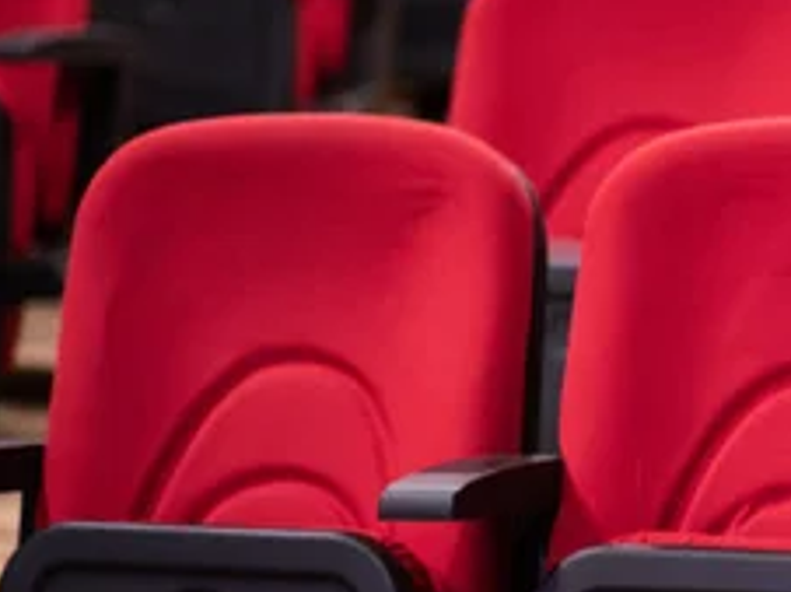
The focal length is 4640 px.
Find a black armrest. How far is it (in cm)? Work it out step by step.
Location: (477, 492)
Endpoints: (383, 502), (561, 481)
Apparent span = sqrt((561 - 383)^2 + (502 - 481)^2) = 179 px
Real span ≈ 17.7 cm
Distance from the camera = focal length * real span / apparent span = 4640 * 17.7 / 179 = 458.8 cm
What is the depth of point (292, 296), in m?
4.91
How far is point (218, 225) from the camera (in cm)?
493.4
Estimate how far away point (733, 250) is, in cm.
481.8
